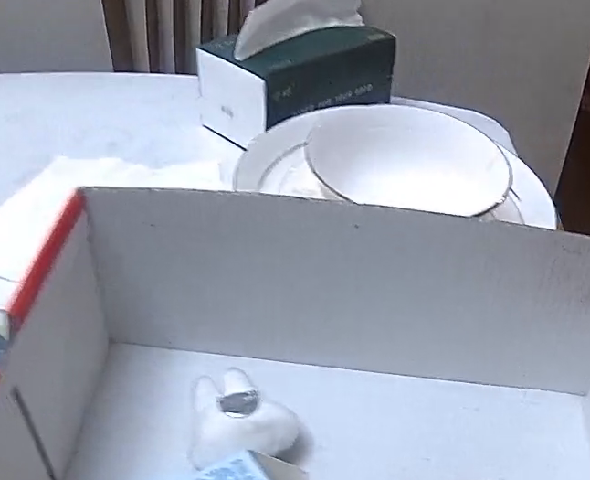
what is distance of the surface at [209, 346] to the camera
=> Close to 36.9 centimetres.
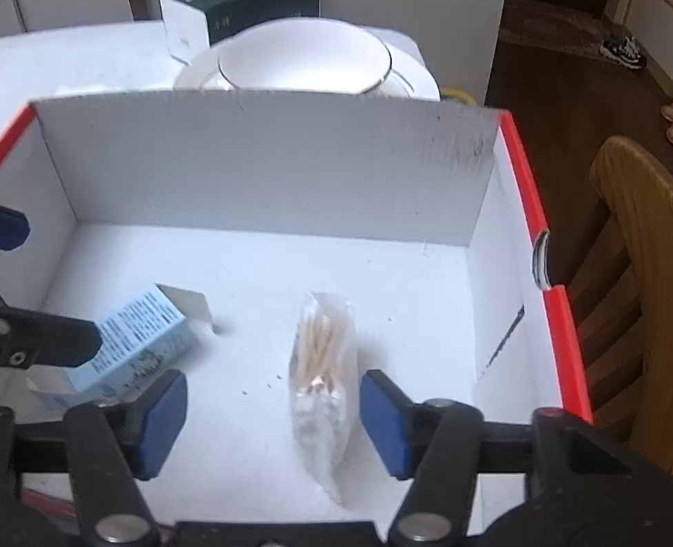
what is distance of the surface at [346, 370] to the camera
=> Close to 21.6 centimetres.
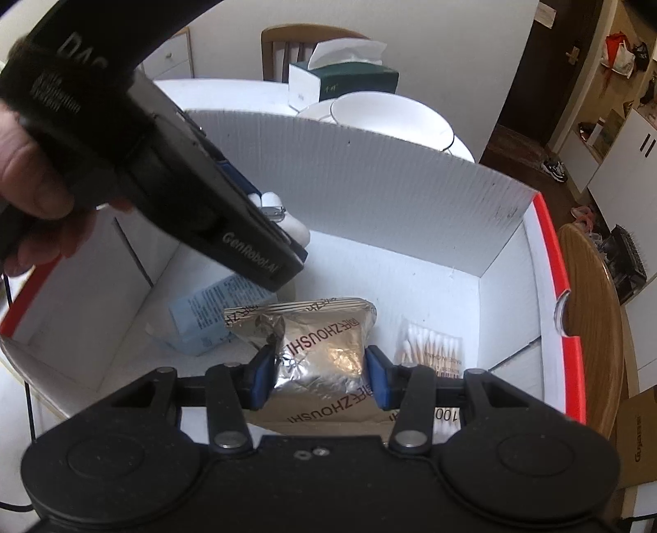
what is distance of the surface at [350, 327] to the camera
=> Close to 13.5 centimetres.
